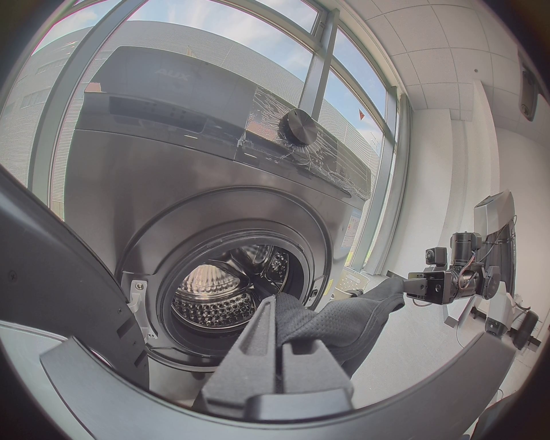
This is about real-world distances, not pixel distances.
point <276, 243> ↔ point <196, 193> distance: 152mm
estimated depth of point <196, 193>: 171mm
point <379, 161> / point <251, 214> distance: 2236mm
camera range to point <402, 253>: 1747mm
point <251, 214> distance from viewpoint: 227mm
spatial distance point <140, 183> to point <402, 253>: 2636mm
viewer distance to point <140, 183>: 132mm
